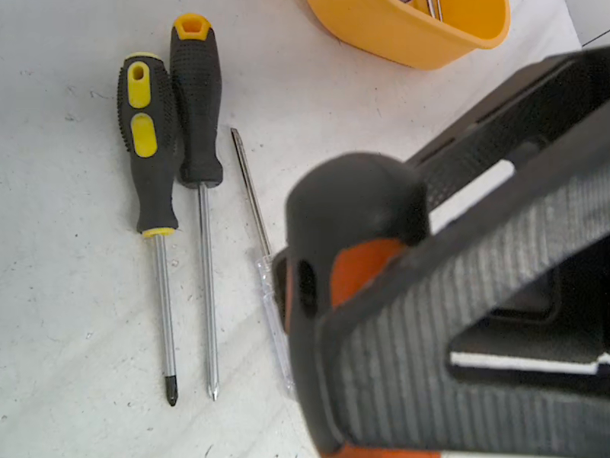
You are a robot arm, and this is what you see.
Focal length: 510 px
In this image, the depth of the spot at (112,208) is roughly 10.1 in.
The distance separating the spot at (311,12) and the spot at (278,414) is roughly 9.5 in.
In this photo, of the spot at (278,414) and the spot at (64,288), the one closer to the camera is the spot at (64,288).
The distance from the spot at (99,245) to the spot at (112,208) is 0.7 in.
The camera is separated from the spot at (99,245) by 9.9 in.
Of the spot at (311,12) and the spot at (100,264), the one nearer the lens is the spot at (100,264).
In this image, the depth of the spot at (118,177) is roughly 10.3 in.
